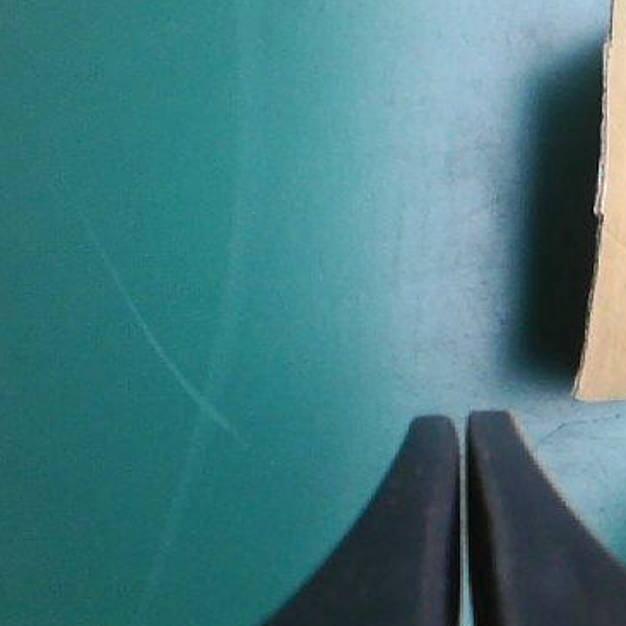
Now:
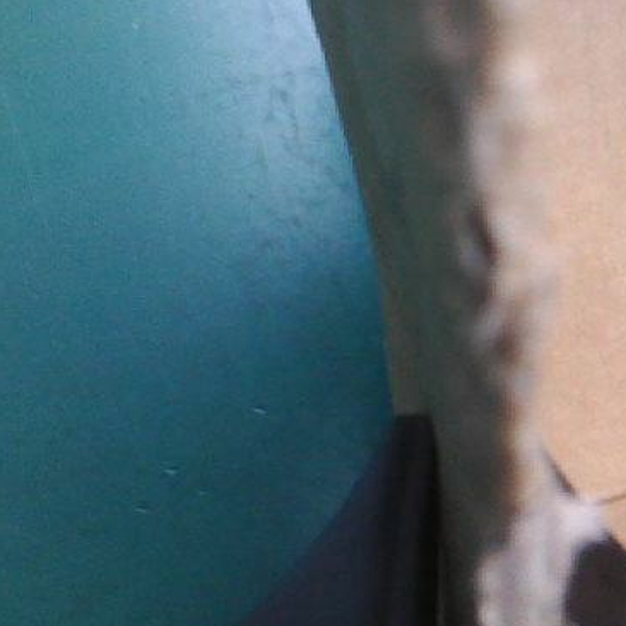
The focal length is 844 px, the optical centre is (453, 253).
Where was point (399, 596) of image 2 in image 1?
on the gripper
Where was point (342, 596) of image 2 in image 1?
on the gripper
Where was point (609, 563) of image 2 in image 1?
on the gripper
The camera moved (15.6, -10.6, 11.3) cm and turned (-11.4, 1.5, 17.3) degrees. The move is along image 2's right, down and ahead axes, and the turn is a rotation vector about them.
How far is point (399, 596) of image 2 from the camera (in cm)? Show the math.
Match in image 1: it moves with the camera, so can't triangulate
Depth ≈ 7.4 cm
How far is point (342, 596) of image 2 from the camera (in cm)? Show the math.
Match in image 1: it moves with the camera, so can't triangulate
Depth ≈ 7.4 cm
